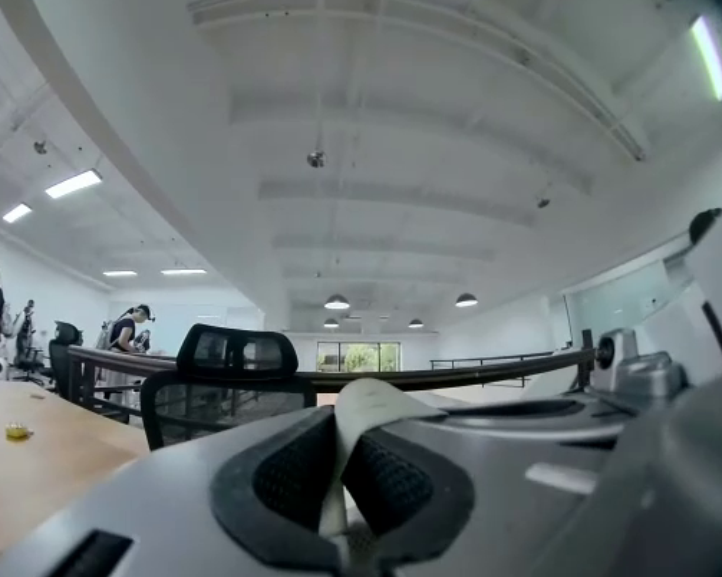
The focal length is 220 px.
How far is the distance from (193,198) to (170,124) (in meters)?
0.72

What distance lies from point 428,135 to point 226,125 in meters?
2.46

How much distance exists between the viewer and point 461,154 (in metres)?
2.75

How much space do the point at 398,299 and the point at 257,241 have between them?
4.67 metres

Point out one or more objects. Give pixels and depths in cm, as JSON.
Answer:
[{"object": "chair", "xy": [231, 366], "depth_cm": 55.9}]

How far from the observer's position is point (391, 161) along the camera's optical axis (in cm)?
293.1

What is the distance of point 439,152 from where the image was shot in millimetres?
2762

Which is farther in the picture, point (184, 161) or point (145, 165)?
point (184, 161)

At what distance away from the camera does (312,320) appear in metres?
6.73

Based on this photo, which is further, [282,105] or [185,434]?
[282,105]

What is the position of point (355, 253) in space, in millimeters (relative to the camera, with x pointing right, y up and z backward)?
(-124, 815, -4991)

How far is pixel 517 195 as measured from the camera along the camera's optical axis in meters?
3.42

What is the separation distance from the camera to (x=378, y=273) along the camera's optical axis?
5757 mm

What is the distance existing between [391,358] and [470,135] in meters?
6.26

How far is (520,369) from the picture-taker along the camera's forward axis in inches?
38.22

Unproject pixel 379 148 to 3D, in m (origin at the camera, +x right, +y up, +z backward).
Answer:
(0.295, 1.897, -2.710)

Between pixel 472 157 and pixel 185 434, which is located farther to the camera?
pixel 472 157

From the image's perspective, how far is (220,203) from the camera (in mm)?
2159
